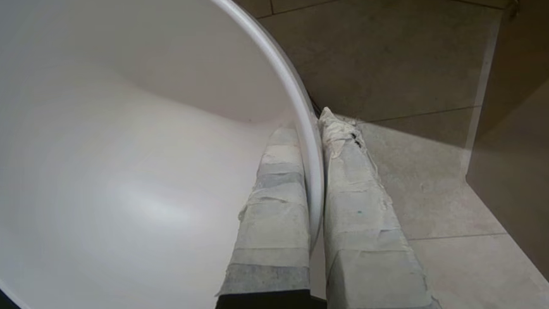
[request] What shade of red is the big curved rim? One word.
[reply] White
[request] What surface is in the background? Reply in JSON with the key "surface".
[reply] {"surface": "tiled floor"}
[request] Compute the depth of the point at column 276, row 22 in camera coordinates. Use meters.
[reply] About 1.142 m from the camera.
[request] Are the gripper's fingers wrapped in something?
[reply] Yes, in pale tape.
